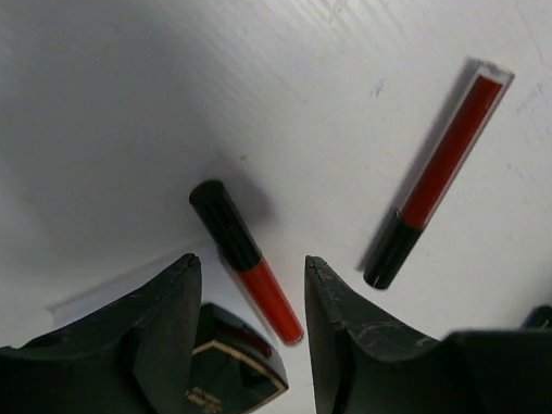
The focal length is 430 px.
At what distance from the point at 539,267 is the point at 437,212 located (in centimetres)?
9.5

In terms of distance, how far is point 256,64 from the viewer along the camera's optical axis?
133mm

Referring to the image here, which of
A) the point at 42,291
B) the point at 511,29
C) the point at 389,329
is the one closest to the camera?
the point at 389,329

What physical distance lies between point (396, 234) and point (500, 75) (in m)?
0.072

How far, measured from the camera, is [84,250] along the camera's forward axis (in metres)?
0.161

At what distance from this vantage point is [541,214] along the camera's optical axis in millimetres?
212

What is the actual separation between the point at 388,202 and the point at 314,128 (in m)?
0.052

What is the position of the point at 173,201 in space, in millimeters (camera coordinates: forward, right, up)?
(156, -38, 2)

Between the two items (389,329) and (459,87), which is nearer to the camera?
(389,329)

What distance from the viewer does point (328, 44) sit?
13.4 centimetres

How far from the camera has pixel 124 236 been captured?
0.161 metres

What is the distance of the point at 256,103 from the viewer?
0.141 m

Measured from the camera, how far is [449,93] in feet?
0.510

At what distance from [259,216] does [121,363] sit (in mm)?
106

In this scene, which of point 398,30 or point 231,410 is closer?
point 398,30

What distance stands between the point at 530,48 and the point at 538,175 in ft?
0.215

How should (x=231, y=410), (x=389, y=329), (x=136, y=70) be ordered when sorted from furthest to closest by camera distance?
1. (x=231, y=410)
2. (x=136, y=70)
3. (x=389, y=329)

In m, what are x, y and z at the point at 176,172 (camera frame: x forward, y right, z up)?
(0.149, -0.035, 0.012)

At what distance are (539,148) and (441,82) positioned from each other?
0.065 metres

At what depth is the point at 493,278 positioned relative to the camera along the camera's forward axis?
0.778ft

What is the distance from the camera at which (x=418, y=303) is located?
0.770 ft

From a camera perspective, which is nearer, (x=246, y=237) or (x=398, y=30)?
(x=398, y=30)

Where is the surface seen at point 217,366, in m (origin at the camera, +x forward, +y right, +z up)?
(0.175, -0.024, -0.066)
